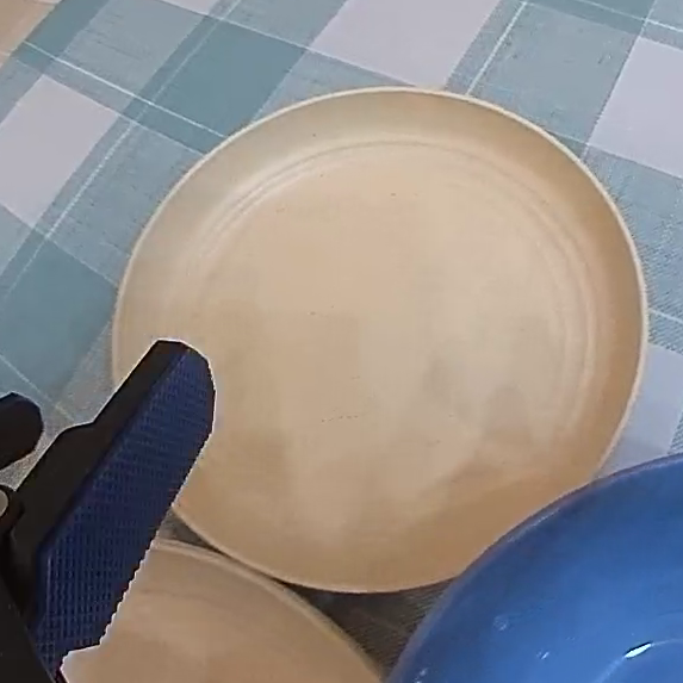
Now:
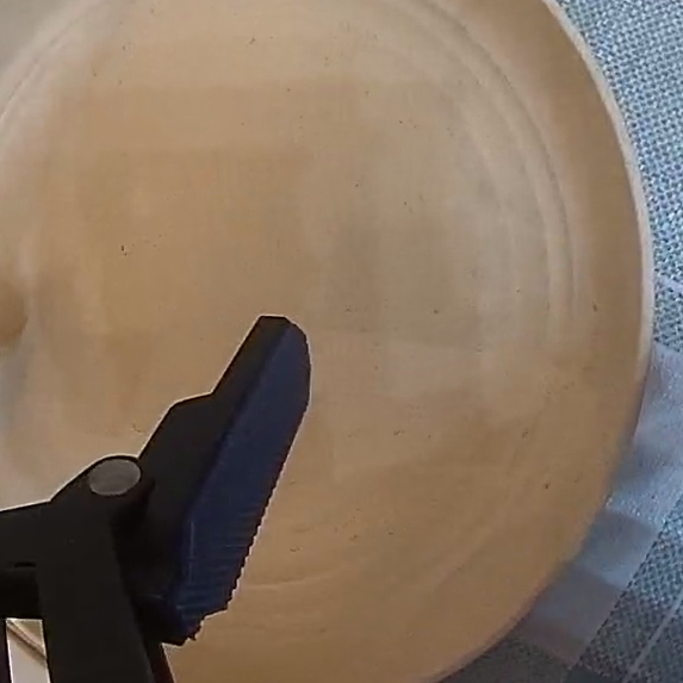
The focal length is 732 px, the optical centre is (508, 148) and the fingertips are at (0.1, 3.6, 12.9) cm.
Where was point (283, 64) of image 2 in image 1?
[418, 207]
